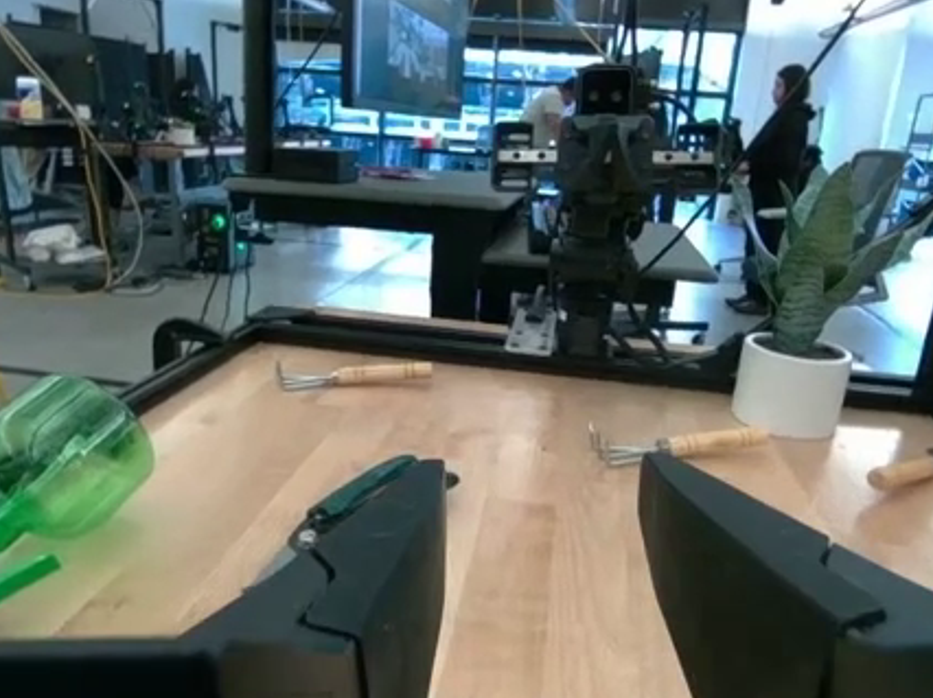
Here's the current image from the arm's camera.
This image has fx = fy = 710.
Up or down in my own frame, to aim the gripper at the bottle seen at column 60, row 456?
down
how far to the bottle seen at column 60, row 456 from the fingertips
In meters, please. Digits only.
0.374
